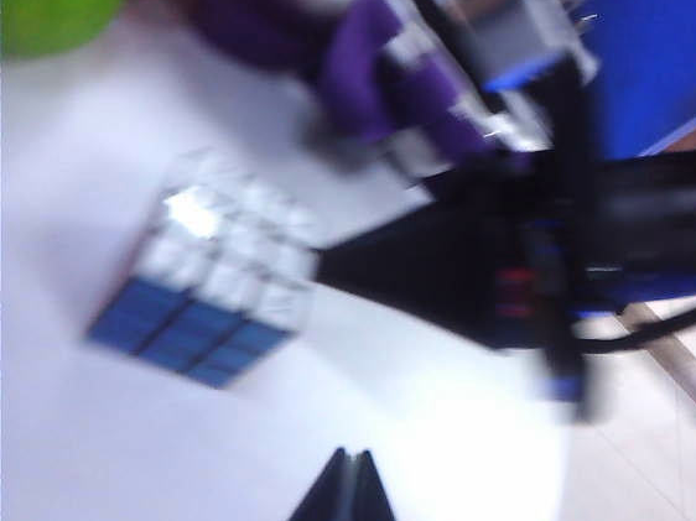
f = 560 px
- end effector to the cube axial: 86 mm.
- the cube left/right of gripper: Left.
